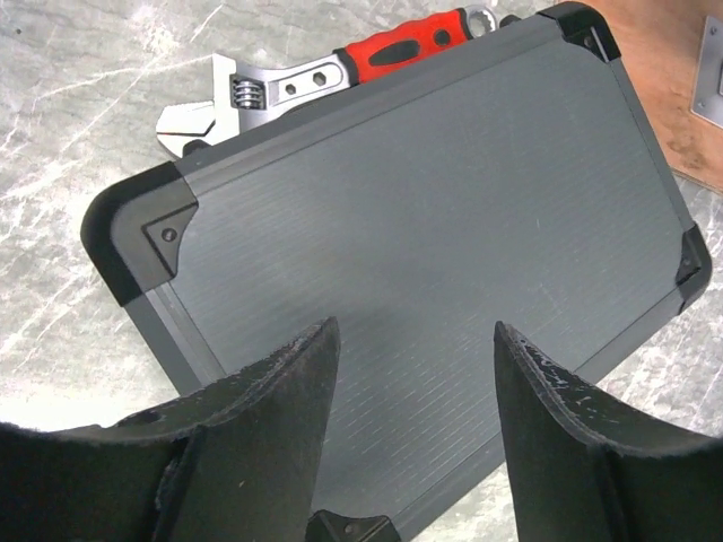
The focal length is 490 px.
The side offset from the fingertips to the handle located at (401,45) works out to 2.0 cm to the left.
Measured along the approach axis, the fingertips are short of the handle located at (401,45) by 25.7 cm.
